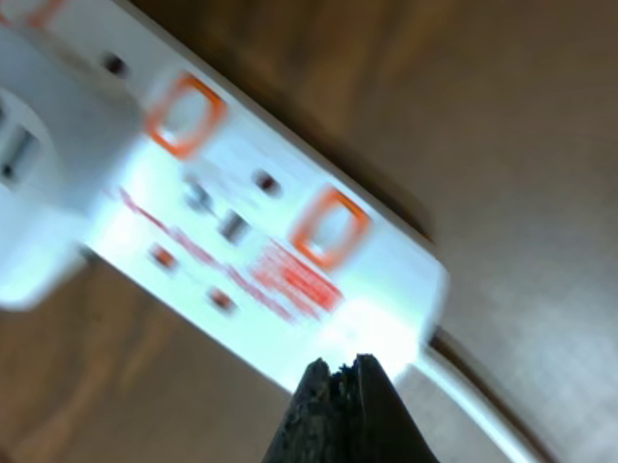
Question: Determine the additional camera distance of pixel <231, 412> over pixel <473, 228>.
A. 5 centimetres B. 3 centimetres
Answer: B

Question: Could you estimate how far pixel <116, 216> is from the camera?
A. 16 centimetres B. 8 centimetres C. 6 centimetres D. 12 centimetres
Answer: A

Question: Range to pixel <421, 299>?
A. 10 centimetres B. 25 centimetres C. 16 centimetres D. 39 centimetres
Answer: C

